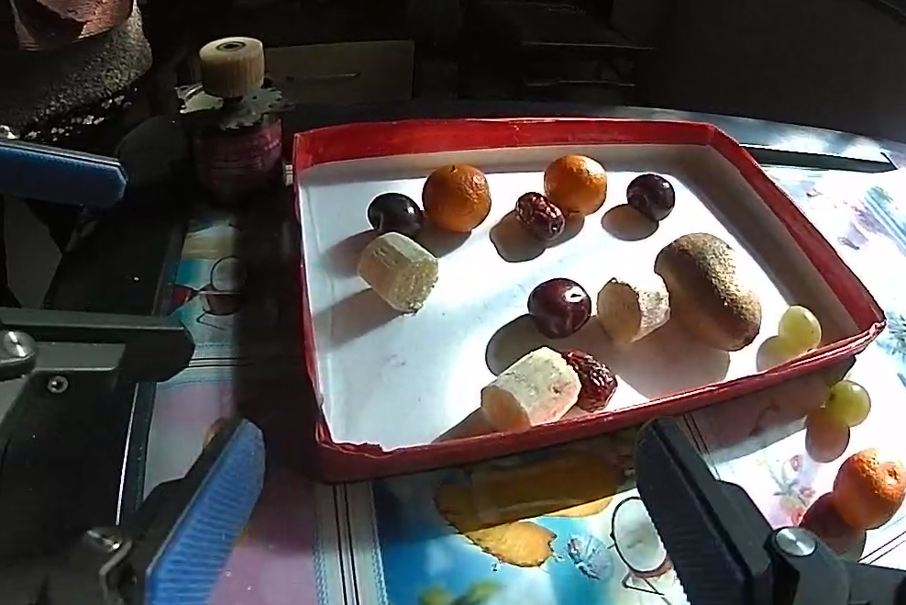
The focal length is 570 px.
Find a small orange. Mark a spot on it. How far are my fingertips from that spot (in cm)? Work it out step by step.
Where the fingertips would meet: pixel (450, 434), depth ≈ 12.9 cm
Small orange: pixel (455, 193), depth ≈ 27.9 cm
Ahead = object depth - fingertip depth = 27.9 - 12.9 = 15.0 cm
Right of the fingertips ≈ 0.3 cm
Down from the fingertips ≈ -7.9 cm
Total distance = √(ahead² + right² + down²) = √(15.0² + 0.3² + (-7.9)²) = 17.0 cm
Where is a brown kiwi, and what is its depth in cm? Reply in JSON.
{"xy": [715, 308], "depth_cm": 23.4}
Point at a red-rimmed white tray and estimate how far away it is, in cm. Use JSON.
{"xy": [399, 384], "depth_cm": 22.6}
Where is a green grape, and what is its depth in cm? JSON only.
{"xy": [797, 325], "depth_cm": 24.7}
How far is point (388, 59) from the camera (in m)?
1.633
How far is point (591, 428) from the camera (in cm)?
19.7
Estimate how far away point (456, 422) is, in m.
0.215
